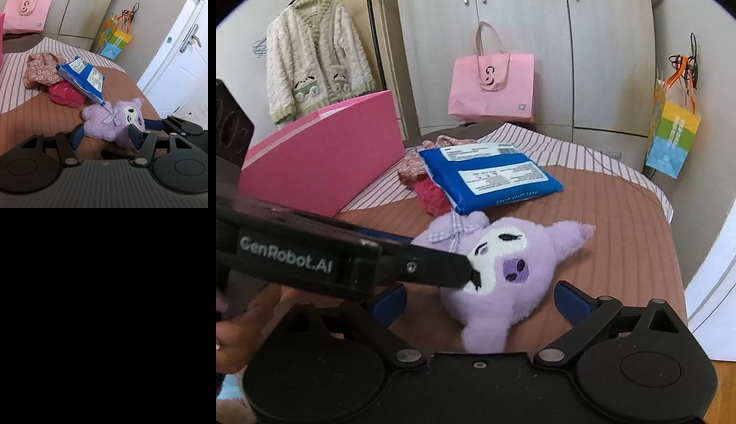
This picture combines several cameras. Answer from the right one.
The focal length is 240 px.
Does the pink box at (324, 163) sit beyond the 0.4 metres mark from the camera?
Nope.

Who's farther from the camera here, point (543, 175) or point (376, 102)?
Point (376, 102).

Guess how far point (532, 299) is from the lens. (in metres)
0.130 metres.

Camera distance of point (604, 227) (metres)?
0.196 metres.

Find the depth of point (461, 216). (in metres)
0.171 metres.

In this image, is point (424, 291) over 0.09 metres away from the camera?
Yep.

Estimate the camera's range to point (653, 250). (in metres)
0.169 metres.

